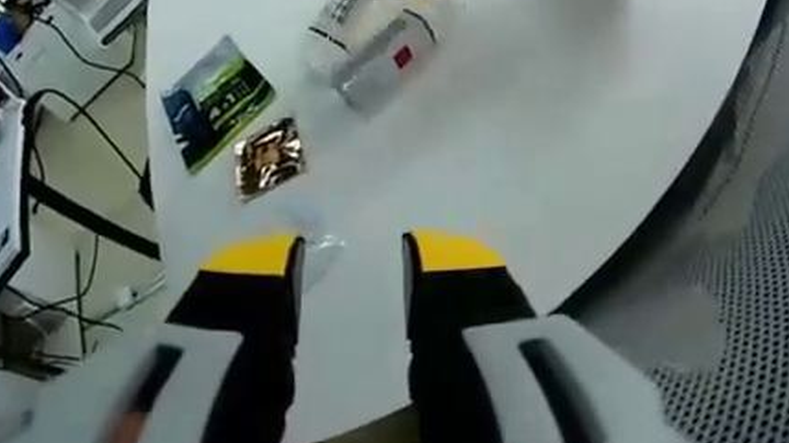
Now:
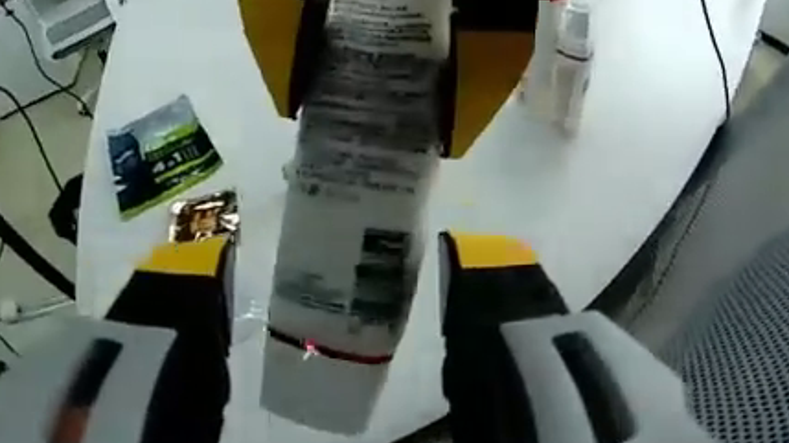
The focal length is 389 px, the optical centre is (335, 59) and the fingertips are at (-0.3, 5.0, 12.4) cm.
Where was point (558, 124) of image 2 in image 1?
out of view
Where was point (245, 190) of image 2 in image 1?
[302, 110]
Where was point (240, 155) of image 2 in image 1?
[290, 77]
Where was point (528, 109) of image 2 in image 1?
out of view
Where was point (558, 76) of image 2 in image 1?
out of view
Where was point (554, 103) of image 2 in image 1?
out of view
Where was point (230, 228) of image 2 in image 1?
[294, 156]
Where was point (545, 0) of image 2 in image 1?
out of view
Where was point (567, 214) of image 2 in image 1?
[636, 80]
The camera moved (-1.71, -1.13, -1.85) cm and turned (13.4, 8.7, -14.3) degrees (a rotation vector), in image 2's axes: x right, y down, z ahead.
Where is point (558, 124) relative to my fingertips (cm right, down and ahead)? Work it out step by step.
Match in image 1: out of view, so can't triangulate
Depth by eye ≈ 29.5 cm
Right of the camera ≈ 19.3 cm
Down from the camera ≈ 5.6 cm
Offset = (right, down, depth) - fingertips = (19.3, 5.6, 29.5) - (-0.3, 5.0, 12.4) = (19.6, 0.6, 17.1) cm
Would closing now pinch that exact spot? no
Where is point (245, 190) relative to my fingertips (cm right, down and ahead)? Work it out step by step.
Match in image 1: (302, 110)
Lens distortion: too large to triangulate
Depth by eye ≈ 32.1 cm
Right of the camera ≈ -7.9 cm
Down from the camera ≈ 11.5 cm
Offset = (right, down, depth) - fingertips = (-7.9, 11.5, 32.1) - (-0.3, 5.0, 12.4) = (-7.6, 6.5, 19.7) cm
Would closing now pinch that exact spot? no
